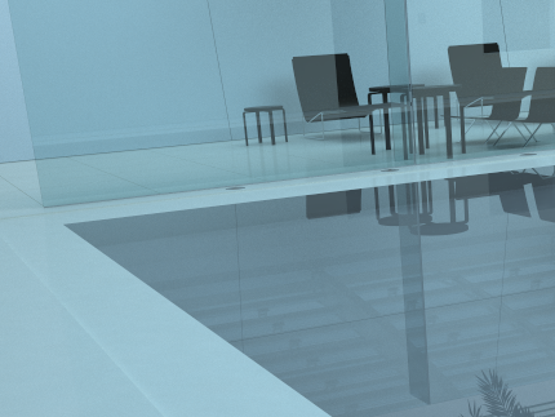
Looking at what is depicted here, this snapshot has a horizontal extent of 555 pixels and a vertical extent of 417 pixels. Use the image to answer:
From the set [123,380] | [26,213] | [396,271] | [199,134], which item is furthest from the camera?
[199,134]

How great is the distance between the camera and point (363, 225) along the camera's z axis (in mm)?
8935

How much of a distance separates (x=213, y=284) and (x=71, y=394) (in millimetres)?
2380

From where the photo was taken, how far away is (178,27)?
11578 millimetres

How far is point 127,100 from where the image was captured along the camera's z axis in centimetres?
1147

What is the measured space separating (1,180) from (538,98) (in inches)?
256

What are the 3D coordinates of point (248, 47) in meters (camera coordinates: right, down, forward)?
(-0.26, -1.55, 11.81)

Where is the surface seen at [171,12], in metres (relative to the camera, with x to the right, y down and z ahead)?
(-0.98, -1.81, 11.54)

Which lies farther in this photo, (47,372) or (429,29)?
(429,29)

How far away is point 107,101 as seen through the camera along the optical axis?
37.5 feet

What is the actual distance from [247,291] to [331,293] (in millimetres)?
558

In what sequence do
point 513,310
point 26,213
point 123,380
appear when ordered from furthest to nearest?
point 26,213
point 513,310
point 123,380

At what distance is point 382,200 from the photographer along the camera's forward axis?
10.3m

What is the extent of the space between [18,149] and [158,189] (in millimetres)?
6022

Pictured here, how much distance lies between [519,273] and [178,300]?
201 cm

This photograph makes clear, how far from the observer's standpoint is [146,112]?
37.9 feet

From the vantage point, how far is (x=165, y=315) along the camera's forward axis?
628cm

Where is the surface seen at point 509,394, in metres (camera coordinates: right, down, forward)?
(0.90, 0.71, 4.32)

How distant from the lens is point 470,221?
342 inches

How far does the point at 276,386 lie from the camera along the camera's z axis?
4728 mm

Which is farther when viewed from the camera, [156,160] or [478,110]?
[478,110]

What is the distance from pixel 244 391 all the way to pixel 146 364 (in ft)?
2.32

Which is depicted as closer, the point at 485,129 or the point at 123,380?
the point at 123,380
